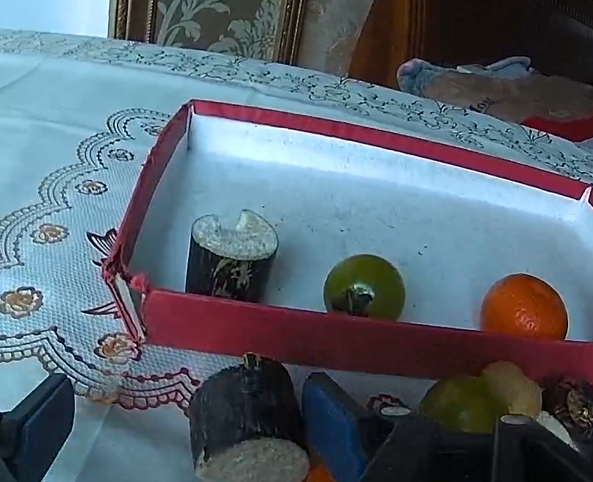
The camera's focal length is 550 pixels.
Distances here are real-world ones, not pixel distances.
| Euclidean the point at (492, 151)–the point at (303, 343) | 39.2 cm. |
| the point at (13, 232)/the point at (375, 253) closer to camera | The point at (13, 232). |
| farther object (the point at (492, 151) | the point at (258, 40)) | The point at (258, 40). |
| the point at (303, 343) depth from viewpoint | 19.7 cm. |
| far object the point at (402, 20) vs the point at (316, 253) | The point at (402, 20). |
